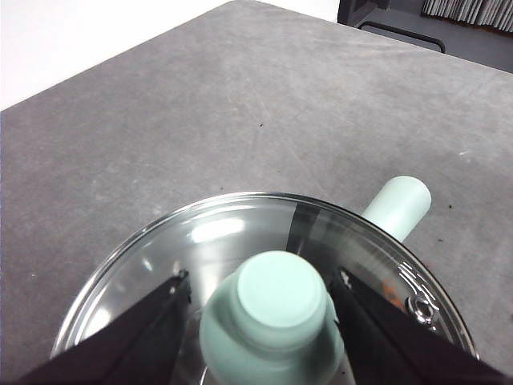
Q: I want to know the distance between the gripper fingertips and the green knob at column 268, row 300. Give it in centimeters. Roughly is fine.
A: Roughly 2cm.
